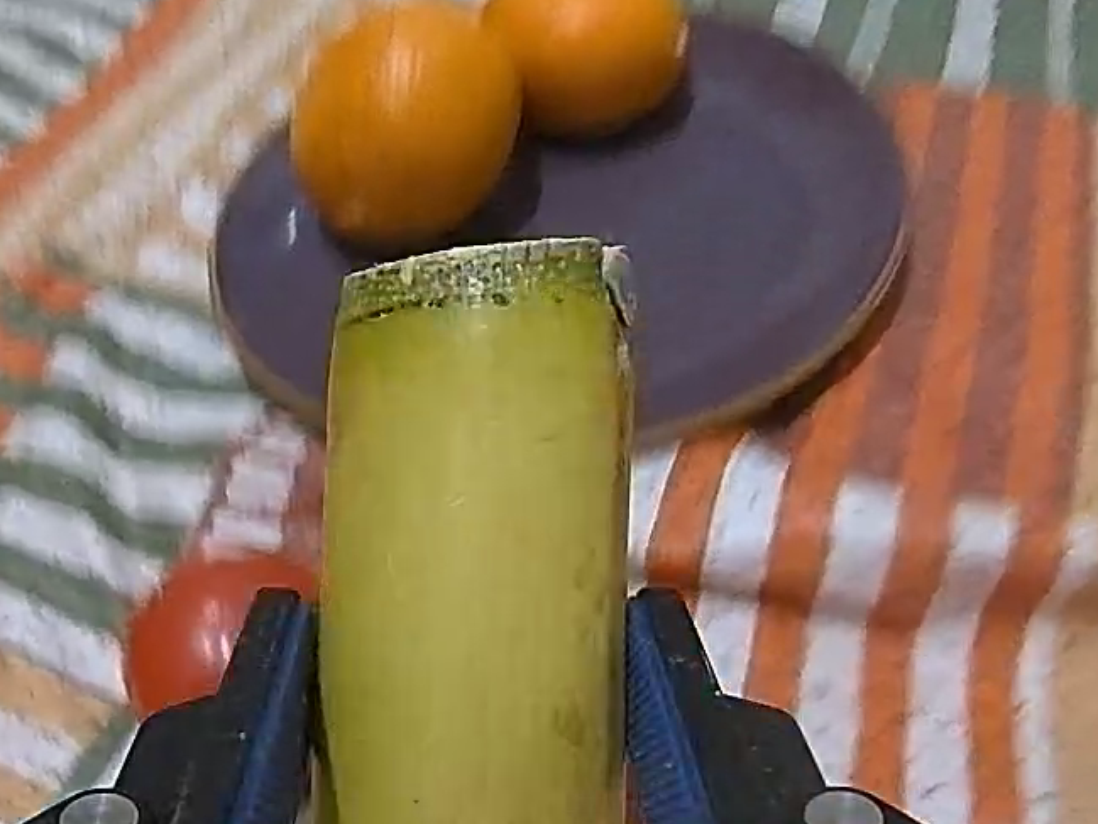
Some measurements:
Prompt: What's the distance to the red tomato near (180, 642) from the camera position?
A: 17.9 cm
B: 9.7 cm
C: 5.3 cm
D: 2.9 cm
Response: A

